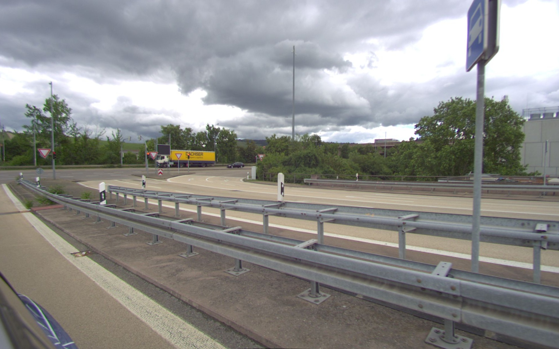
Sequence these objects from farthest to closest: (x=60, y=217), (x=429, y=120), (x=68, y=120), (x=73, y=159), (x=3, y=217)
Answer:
1. (x=73, y=159)
2. (x=68, y=120)
3. (x=429, y=120)
4. (x=3, y=217)
5. (x=60, y=217)

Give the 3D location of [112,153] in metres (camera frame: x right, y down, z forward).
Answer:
(-36.25, -4.41, 64.72)

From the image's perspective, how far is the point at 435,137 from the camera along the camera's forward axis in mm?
47858

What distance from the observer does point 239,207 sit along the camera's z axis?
6.96m

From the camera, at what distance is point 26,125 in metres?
55.4

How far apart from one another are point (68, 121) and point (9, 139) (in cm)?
2044

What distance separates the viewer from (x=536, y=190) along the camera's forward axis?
16.1 meters

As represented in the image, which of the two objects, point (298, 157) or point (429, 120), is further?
point (429, 120)

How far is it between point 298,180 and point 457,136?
30212mm

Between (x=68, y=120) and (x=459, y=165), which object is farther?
(x=68, y=120)

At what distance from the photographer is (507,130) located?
137 feet

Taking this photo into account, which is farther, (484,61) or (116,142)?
(116,142)

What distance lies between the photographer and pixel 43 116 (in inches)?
2195

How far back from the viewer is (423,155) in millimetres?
45638

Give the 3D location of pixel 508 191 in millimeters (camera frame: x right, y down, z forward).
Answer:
(13653, 1012, 16988)

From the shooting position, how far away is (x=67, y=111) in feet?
188

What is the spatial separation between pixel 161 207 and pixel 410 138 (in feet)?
181

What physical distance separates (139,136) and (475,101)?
59268 mm

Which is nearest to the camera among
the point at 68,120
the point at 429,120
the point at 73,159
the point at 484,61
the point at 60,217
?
the point at 484,61

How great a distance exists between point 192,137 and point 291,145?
3172 cm

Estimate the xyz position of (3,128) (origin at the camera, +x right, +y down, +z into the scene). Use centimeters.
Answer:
(-5964, -956, 6363)

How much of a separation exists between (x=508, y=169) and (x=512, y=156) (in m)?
4.84

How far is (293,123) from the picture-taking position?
59.5 meters
